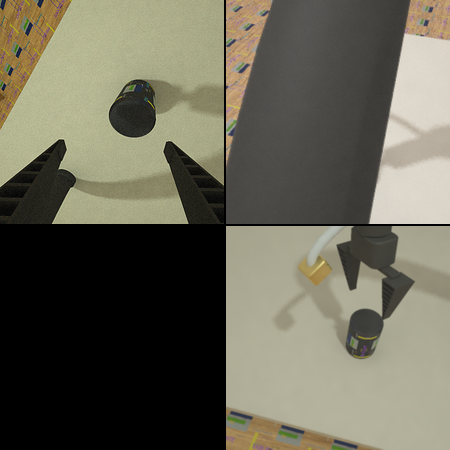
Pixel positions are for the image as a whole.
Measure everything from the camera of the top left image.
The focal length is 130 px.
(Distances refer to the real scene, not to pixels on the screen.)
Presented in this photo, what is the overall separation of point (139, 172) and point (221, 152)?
0.22 m

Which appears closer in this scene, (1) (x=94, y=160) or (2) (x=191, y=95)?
(2) (x=191, y=95)

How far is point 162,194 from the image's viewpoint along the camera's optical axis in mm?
427

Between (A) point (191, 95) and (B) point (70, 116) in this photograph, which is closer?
(A) point (191, 95)

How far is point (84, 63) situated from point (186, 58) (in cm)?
20.6

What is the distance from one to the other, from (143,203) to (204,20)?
0.56 meters

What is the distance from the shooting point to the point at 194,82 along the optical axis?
252 millimetres

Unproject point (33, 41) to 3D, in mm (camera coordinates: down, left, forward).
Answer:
(-655, 726, 1204)

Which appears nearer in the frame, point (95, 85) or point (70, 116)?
point (95, 85)

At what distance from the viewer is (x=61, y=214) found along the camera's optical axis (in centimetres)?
73.5

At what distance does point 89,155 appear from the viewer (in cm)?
43.5

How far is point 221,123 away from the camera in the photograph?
27.4 centimetres

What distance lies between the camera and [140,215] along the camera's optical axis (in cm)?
52.2

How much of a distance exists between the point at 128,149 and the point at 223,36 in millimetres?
312

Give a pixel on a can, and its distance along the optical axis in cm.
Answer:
[134,109], 19.1 cm

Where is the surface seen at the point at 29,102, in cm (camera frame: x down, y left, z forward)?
(-2.9, 25.1, 39.6)

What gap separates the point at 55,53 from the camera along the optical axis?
301 millimetres

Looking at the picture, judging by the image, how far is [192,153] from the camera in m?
0.33
